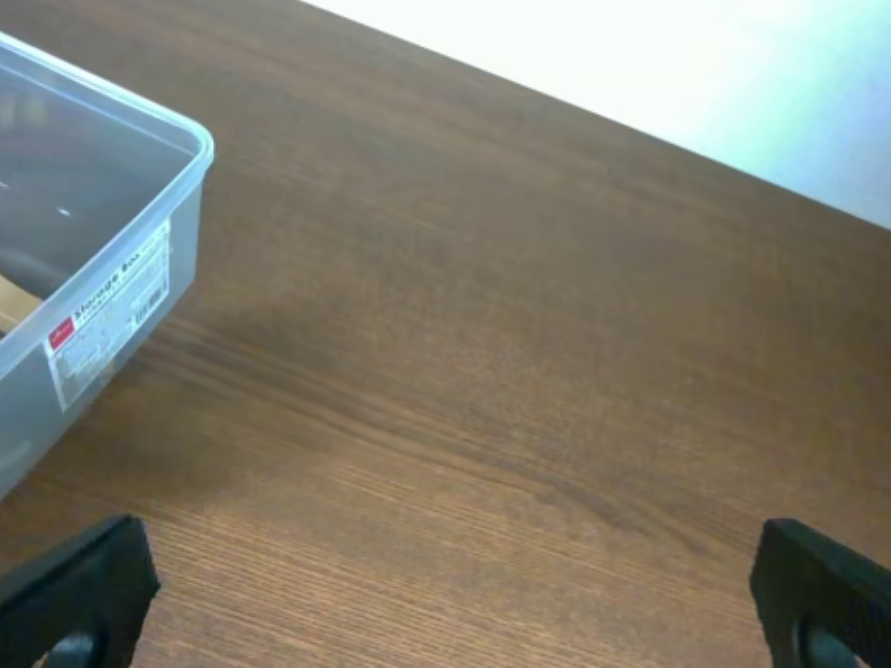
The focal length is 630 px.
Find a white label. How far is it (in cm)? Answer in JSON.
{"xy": [92, 334], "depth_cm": 26.7}
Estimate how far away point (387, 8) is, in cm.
59.2
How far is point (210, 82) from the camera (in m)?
0.490
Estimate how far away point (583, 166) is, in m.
0.562
